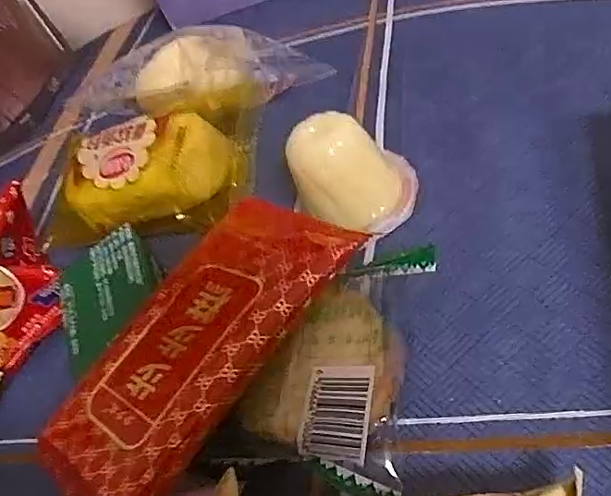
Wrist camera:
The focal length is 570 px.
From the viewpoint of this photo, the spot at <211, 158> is 23 cm away.
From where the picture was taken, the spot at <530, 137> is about 20 cm away.
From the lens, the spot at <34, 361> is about 24 cm away.
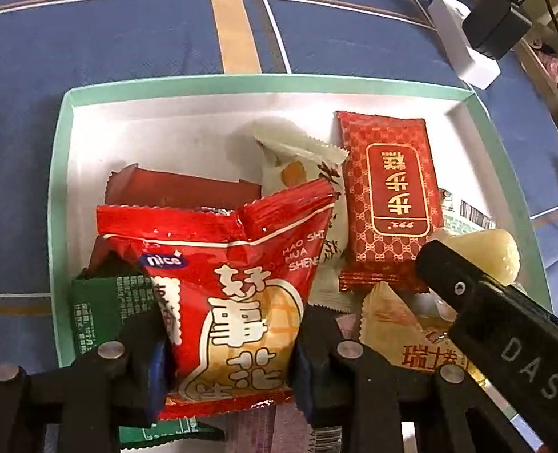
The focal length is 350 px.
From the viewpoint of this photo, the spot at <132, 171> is 15 cm away.
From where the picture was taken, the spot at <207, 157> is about 18 cm away.
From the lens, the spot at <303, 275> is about 9 cm away.
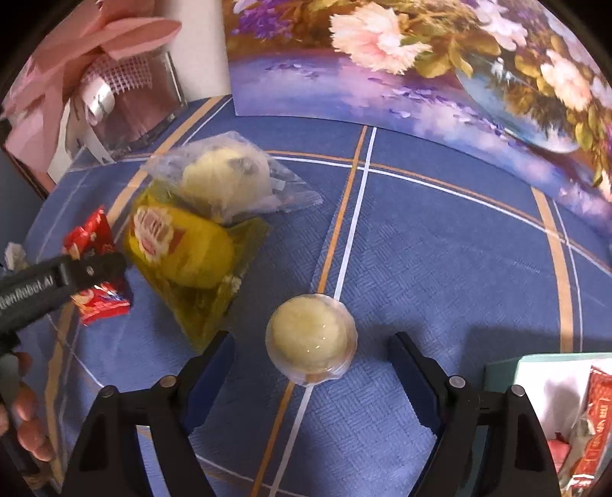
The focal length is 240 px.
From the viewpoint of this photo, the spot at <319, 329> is 9 cm away.
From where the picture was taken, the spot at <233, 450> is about 9 cm away.
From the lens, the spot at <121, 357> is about 12 cm away.
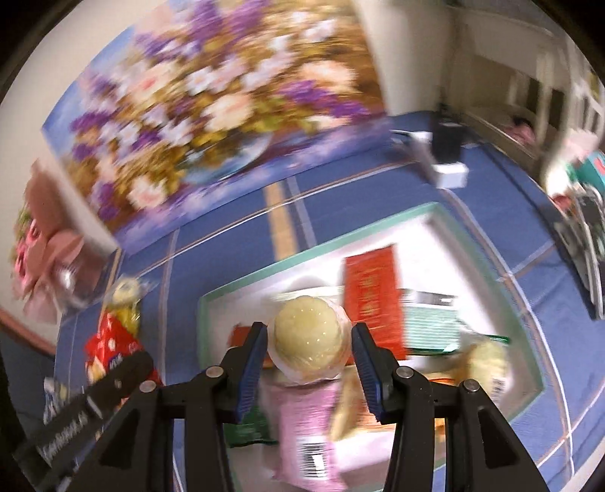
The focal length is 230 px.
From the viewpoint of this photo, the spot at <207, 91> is 24 cm away.
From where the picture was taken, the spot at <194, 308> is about 28 cm away.
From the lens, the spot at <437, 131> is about 22 cm away.
